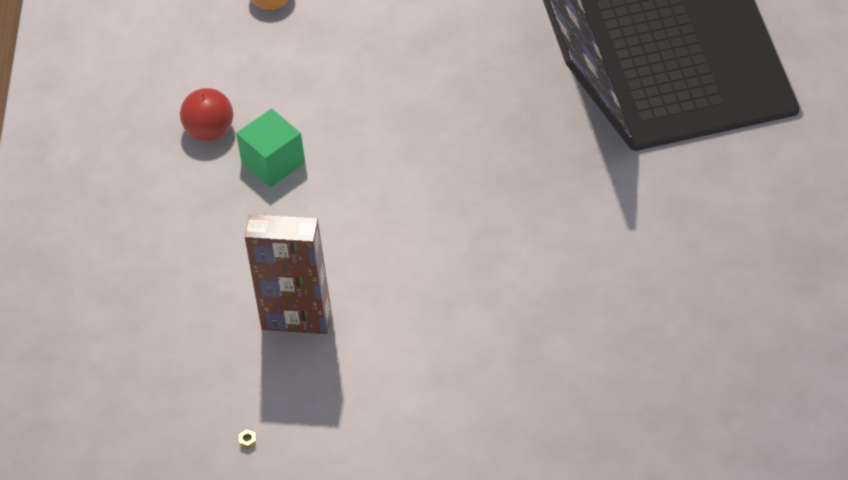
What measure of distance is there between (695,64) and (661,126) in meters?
0.118

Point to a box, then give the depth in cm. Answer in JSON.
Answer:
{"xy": [288, 273], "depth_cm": 354.3}

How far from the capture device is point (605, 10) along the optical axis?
3.932 metres

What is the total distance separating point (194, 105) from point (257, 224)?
1.151ft

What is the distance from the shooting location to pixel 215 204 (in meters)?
3.778

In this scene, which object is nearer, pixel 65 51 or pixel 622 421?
pixel 622 421

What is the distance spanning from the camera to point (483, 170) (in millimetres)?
3785

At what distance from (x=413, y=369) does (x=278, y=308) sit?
7.30 inches

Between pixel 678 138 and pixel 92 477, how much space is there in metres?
0.892

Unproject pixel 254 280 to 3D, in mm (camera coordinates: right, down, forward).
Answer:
(-210, 50, 3563)

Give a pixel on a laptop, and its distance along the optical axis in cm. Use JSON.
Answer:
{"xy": [673, 66], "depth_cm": 386.0}

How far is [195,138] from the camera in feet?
12.568

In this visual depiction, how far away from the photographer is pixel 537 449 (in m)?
3.502

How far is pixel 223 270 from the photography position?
3.708 metres

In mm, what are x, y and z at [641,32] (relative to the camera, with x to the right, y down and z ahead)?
(294, -281, 3902)

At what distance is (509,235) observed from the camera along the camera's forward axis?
3.713 m

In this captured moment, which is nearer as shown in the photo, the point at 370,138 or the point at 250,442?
the point at 250,442

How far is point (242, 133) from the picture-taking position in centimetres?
377.1
